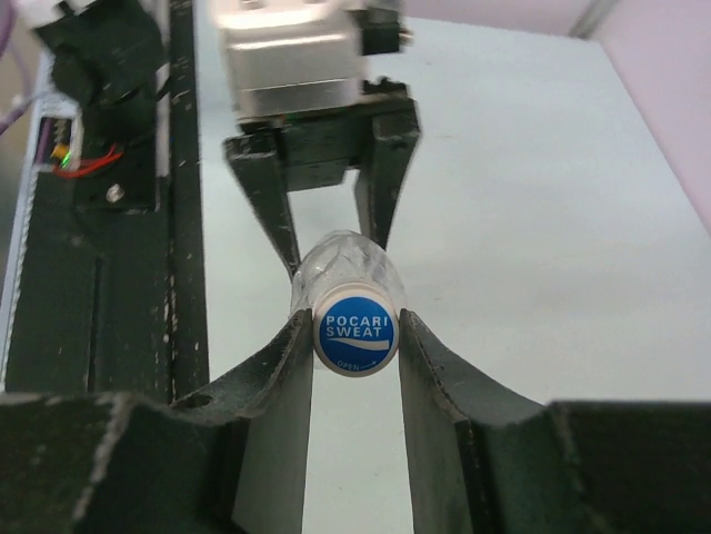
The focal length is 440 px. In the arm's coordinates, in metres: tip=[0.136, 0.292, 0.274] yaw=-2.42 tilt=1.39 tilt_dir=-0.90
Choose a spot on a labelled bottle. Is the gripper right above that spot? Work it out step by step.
Labelled bottle: at (347, 327)
Going straight down, the gripper lands at: (356, 318)
Offset right in the image ≈ -0.005 m
Offset up in the image ≈ -0.007 m
Image right, in the arm's axes = (cos(yaw), sin(yaw)) = (cos(-2.42), sin(-2.42)) = (-0.751, -0.661)
Image up, in the arm's axes = (-sin(yaw), cos(yaw)) = (0.661, -0.751)
Move = offset right × image right + offset up × image up = -0.005 × (-0.751, -0.661) + (-0.007) × (0.661, -0.751) = (-0.001, 0.009) m
Goal = tip + move = (0.136, 0.292) + (-0.001, 0.009) = (0.135, 0.301) m
Distance to move = √((-0.001)² + 0.009²) = 0.009 m
Lined up (within 0.02 m)? 0.009 < 0.02, so yes
